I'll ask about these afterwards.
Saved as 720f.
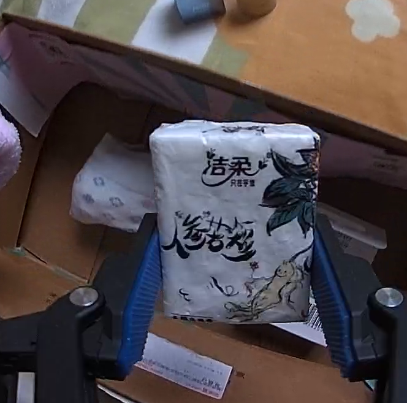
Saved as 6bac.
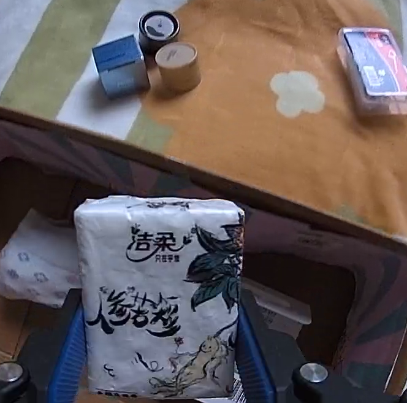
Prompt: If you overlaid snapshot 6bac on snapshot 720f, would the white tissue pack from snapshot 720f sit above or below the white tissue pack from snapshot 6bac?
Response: above

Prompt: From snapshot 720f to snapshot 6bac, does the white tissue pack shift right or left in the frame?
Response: left

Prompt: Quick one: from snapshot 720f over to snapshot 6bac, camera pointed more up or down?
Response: up

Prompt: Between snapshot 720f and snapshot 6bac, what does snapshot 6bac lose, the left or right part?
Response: left

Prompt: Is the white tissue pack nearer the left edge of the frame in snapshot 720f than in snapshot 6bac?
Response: no

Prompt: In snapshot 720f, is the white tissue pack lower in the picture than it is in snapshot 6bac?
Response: no

